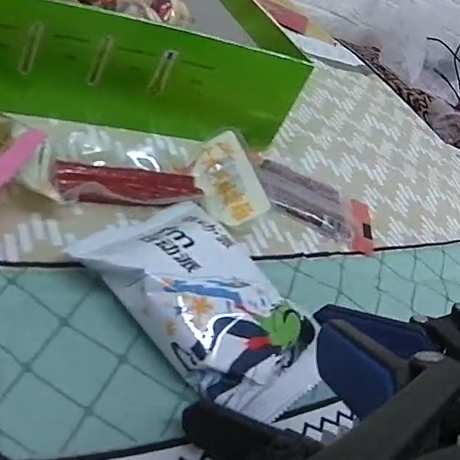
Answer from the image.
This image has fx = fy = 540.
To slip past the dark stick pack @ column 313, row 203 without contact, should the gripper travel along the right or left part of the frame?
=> left
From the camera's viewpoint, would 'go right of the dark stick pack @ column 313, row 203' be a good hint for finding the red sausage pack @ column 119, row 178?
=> no
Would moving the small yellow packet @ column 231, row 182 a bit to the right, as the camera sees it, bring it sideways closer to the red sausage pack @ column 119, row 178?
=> no
